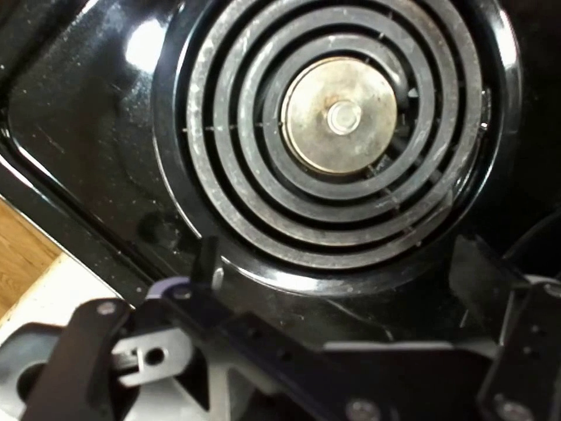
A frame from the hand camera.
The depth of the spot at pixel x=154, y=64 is 0.204 m.
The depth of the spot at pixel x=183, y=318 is 0.104 m.
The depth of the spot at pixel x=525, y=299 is 0.123 m.
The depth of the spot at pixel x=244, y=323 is 0.095 m.
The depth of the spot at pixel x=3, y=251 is 1.108 m.
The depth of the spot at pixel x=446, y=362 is 0.095 m.
